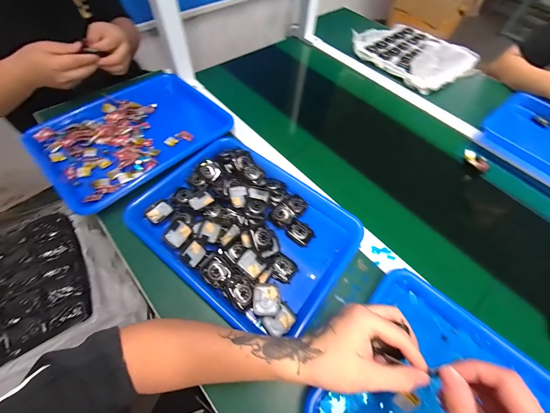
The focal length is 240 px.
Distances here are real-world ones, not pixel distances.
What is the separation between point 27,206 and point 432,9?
2.412m

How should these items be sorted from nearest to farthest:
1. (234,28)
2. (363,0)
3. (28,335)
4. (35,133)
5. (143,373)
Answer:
(143,373), (28,335), (35,133), (234,28), (363,0)

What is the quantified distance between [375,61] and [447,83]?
19.9 centimetres

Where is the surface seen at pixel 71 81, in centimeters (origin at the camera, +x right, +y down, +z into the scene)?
(-42.9, -26.4, 50.2)

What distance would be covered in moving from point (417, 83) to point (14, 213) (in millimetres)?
1631

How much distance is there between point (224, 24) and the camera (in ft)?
3.858

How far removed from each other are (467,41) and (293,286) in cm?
252.7

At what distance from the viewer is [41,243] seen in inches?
18.39

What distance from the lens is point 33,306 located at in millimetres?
404

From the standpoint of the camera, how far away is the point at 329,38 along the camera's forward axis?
2.799 feet

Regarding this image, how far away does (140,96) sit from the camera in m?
0.518

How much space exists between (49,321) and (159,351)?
27.5cm

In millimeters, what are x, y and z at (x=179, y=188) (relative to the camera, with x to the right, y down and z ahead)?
(-171, -32, 425)

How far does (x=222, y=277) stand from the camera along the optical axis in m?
0.344

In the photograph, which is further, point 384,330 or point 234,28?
point 234,28

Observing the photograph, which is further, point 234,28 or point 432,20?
point 432,20

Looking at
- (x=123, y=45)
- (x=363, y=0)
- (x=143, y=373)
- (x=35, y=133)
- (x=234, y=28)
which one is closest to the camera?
(x=143, y=373)

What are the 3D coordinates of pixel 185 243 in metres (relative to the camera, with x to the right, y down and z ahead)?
(-0.142, 0.058, 0.378)

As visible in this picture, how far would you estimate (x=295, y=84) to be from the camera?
0.862 m

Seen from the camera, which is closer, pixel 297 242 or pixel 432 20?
pixel 297 242

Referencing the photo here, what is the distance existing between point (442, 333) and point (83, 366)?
1.465 ft

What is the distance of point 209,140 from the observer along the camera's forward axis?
1.529 ft

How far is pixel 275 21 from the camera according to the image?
4.387ft
